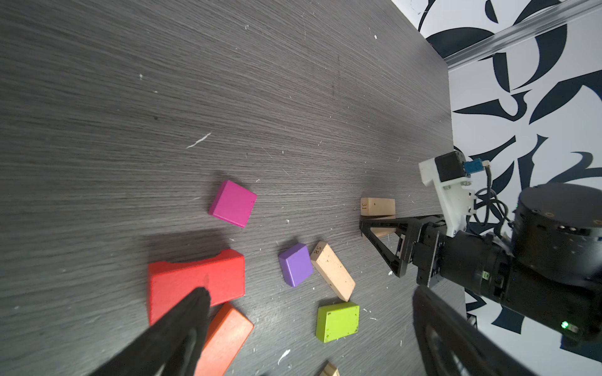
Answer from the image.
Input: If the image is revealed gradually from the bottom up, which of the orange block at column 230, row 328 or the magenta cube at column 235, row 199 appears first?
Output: the orange block
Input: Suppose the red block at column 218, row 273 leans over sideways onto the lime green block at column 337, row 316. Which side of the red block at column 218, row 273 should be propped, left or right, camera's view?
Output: right
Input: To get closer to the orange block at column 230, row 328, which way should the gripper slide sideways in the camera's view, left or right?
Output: left
